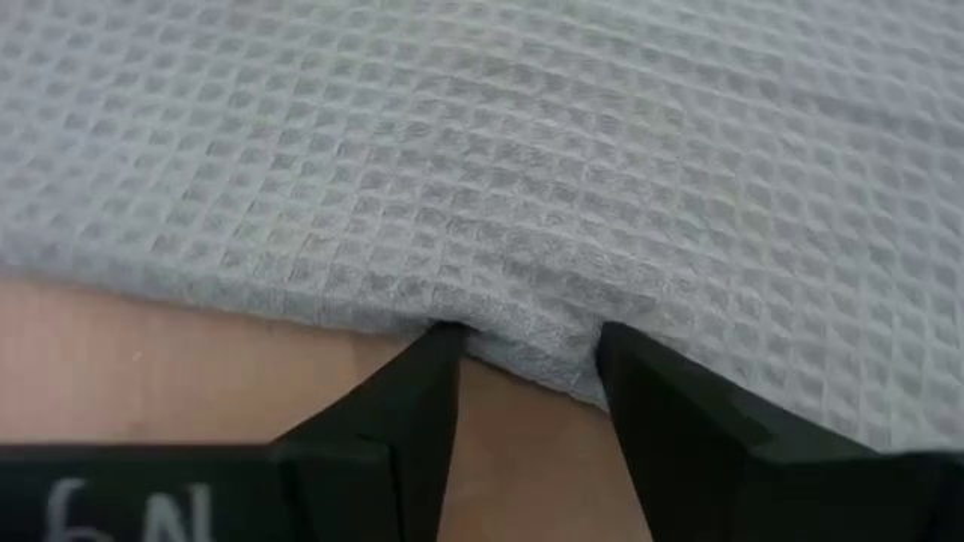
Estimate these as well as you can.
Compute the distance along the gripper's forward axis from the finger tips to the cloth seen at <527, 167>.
The cloth seen at <527, 167> lies ahead of the gripper tips, along the gripper axis, by 1.9 cm.
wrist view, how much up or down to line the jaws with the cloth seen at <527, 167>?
Looking through the wrist camera, the vertical separation between the gripper's forward line and the cloth seen at <527, 167> is 3.8 cm up.
